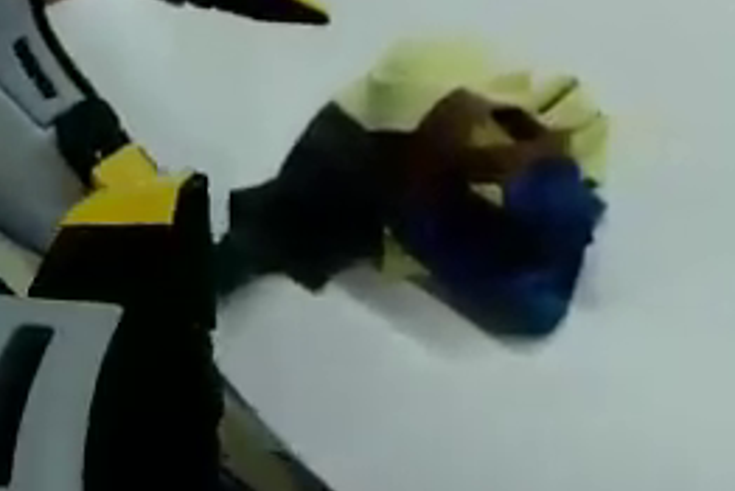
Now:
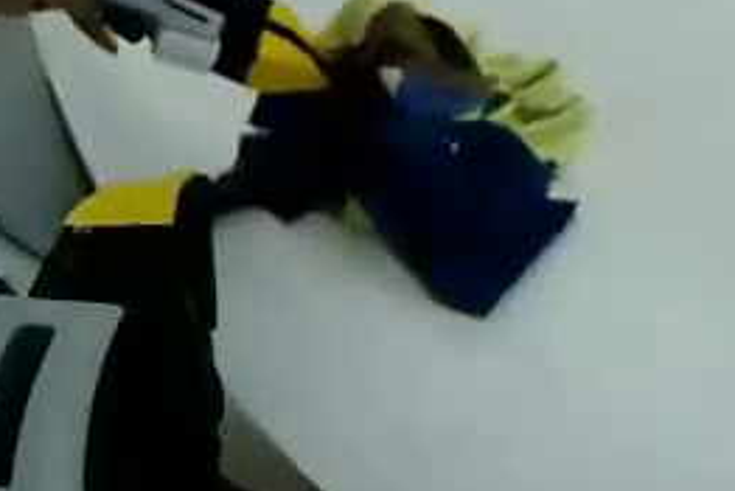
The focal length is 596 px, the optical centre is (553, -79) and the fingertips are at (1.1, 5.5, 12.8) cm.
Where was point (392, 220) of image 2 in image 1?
[421, 238]
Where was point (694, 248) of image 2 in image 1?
[713, 263]
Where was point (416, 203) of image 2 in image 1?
[444, 221]
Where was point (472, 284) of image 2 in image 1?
[499, 302]
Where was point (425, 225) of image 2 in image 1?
[452, 243]
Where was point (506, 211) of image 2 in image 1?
[529, 227]
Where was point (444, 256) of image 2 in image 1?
[471, 274]
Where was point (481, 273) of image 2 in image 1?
[507, 290]
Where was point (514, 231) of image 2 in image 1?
[537, 247]
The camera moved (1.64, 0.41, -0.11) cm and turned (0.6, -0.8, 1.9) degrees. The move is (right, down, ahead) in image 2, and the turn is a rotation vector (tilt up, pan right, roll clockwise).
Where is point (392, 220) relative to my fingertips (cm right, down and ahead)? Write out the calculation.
Match in image 1: (421, 238)
Lens distortion: too large to triangulate
Depth by eye ≈ 27.3 cm
Right of the camera ≈ -8.3 cm
Down from the camera ≈ 15.5 cm
From the fingertips = (right, down, depth) − fingertips = (-8.3, 15.5, 27.3) − (1.1, 5.5, 12.8) = (-9.4, 10.0, 14.5) cm
If I closed now, would that point be between the fingertips? no
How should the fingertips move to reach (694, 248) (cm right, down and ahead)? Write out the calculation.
Match in image 1: (713, 263)
Lens distortion: too large to triangulate
Depth by eye ≈ 26.9 cm
Right of the camera ≈ 7.3 cm
Down from the camera ≈ 16.9 cm
From the fingertips = (right, down, depth) − fingertips = (7.3, 16.9, 26.9) − (1.1, 5.5, 12.8) = (6.2, 11.4, 14.1) cm
If I closed now, would that point be between the fingertips? no
